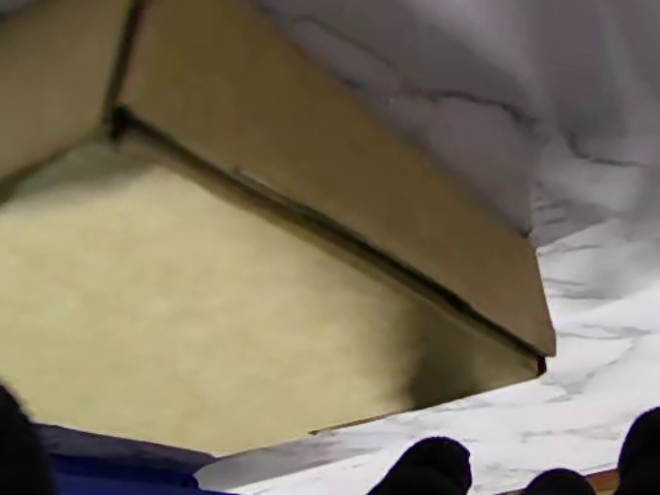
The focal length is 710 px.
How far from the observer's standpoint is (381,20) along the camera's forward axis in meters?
0.11

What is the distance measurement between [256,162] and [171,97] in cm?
1.3

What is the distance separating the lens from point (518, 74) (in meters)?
0.12

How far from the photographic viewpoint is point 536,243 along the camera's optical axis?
0.547ft

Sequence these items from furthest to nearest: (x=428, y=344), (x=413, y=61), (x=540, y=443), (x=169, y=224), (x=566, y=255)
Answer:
(x=540, y=443), (x=566, y=255), (x=428, y=344), (x=413, y=61), (x=169, y=224)

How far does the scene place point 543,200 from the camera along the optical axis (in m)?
0.15

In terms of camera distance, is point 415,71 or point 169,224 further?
point 415,71

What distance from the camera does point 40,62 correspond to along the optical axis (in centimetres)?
9.4

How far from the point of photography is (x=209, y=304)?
0.383 feet

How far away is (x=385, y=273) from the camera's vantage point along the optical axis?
11.2 cm

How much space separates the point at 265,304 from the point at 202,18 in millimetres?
45

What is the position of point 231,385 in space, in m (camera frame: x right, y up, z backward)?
(-0.018, -0.028, -0.152)

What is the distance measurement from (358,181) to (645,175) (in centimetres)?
6.8

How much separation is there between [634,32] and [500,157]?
38 mm

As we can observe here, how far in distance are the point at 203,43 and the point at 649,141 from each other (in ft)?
0.28

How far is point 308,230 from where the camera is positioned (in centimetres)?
9.9

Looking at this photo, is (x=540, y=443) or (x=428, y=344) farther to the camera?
(x=540, y=443)

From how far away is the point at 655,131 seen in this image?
127 mm

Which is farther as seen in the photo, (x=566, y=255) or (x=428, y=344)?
(x=566, y=255)

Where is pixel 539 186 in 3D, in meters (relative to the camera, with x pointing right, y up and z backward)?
(0.044, 0.013, -0.145)

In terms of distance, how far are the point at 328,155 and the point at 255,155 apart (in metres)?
0.02

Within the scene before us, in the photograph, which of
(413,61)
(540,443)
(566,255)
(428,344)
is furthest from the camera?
(540,443)

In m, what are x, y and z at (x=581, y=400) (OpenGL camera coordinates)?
(0.105, -0.065, -0.284)
